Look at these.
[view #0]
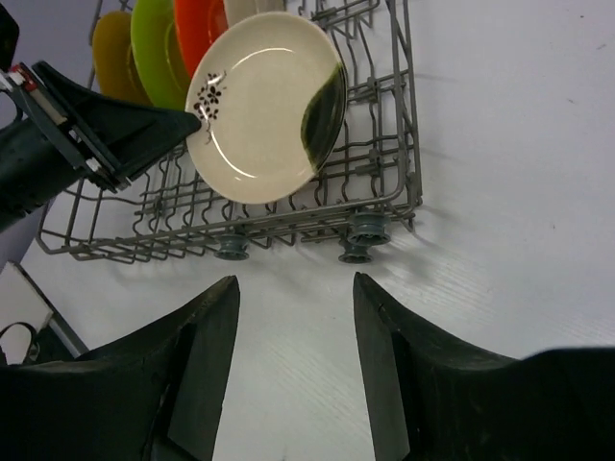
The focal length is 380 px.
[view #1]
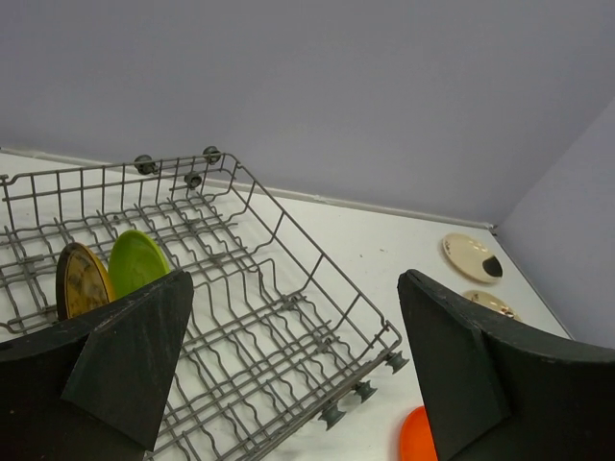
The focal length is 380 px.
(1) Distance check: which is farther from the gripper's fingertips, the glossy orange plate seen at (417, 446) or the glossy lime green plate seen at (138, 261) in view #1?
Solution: the glossy orange plate
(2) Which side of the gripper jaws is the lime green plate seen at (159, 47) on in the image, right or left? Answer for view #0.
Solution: left
